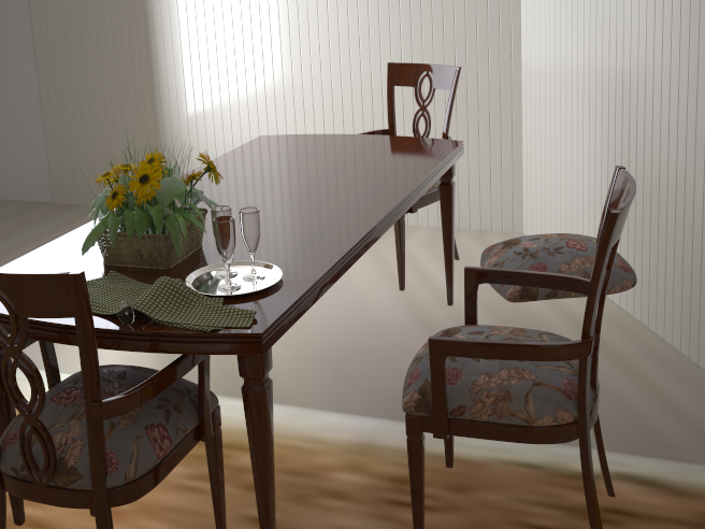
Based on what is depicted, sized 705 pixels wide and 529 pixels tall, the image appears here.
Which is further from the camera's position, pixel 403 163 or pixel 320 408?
pixel 320 408

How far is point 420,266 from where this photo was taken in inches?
166

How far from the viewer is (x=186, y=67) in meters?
4.90

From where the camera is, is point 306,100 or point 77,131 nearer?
point 306,100

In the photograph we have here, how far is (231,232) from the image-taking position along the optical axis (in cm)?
188

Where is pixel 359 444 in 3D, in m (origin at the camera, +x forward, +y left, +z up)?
(2.85, -0.02, -0.52)

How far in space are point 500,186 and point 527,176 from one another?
156 millimetres

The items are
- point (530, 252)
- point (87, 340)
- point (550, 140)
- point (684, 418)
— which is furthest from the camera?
point (550, 140)

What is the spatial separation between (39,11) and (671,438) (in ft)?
13.0

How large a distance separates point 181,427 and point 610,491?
971 millimetres

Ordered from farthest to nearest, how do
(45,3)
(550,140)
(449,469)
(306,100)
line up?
1. (45,3)
2. (306,100)
3. (550,140)
4. (449,469)

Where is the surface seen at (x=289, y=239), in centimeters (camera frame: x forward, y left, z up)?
(222, 15, 6)

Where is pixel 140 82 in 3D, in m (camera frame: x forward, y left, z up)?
(5.03, 1.15, 0.98)

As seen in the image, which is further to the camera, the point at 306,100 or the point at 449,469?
the point at 306,100

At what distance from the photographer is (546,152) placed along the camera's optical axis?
13.7 feet

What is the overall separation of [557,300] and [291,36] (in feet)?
6.18

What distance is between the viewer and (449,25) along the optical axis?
436 cm

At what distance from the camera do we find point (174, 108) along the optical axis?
5.01 metres

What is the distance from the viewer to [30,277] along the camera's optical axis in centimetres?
153

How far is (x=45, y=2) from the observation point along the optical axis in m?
5.06

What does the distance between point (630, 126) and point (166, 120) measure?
260cm

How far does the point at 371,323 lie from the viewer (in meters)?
3.67

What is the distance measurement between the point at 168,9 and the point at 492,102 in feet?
5.80
